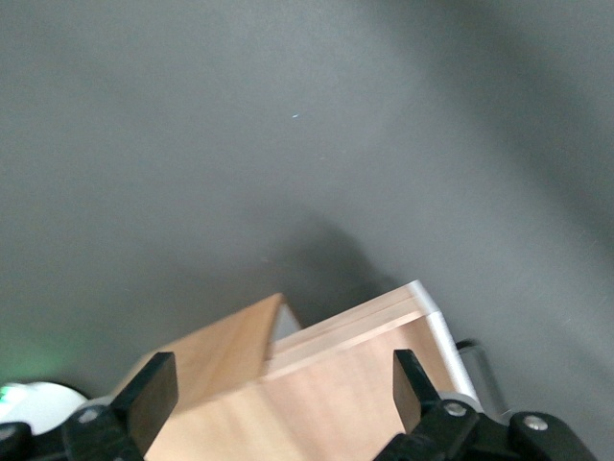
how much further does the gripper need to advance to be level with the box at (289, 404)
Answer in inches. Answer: Estimated 11.0 inches.
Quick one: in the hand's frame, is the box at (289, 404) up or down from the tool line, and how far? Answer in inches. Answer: Move the gripper 6.8 inches down.
